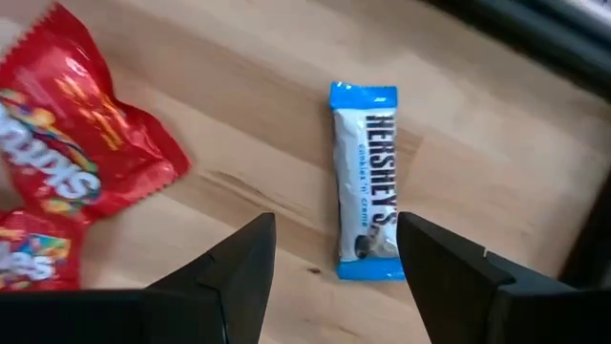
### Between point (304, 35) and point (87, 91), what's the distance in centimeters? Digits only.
9.9

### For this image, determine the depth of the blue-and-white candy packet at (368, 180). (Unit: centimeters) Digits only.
14.5

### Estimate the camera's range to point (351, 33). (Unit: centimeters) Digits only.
15.4

